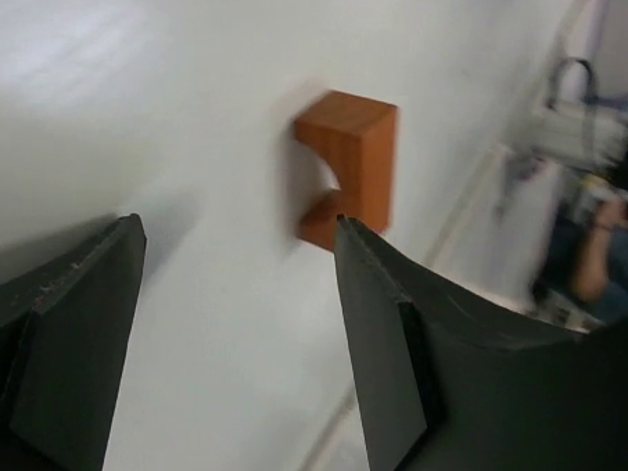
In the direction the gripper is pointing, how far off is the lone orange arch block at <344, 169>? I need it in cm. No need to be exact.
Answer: 5 cm
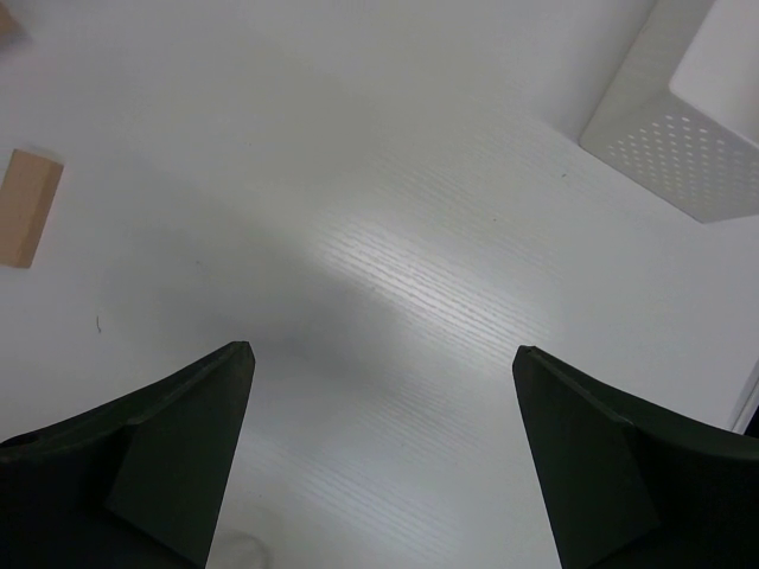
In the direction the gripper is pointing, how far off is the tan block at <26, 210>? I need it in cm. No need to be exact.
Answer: 16 cm
